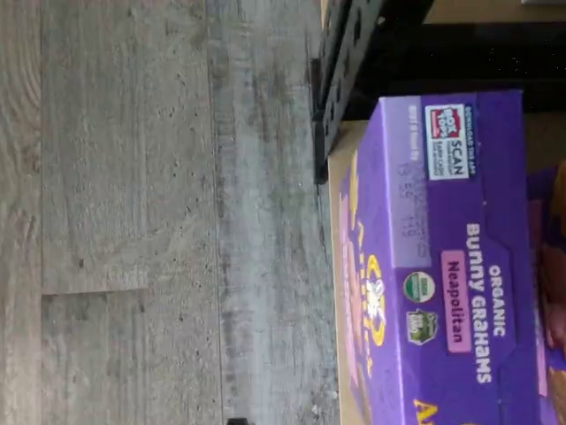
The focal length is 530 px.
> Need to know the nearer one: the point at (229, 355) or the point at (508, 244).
the point at (508, 244)
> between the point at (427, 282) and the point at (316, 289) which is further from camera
the point at (316, 289)
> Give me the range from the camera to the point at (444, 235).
0.17 metres
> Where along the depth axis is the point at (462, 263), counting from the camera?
0.17 metres
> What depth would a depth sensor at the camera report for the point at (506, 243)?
0.17 metres
